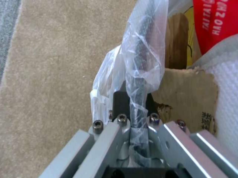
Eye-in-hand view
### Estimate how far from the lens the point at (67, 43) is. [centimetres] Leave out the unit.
41.3

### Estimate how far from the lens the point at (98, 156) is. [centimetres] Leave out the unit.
6.7

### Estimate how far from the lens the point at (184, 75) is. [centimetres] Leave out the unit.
15.4

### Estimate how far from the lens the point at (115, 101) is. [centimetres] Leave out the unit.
11.7

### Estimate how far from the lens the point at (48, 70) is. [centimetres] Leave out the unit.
37.0

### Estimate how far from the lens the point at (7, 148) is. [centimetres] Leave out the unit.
29.2

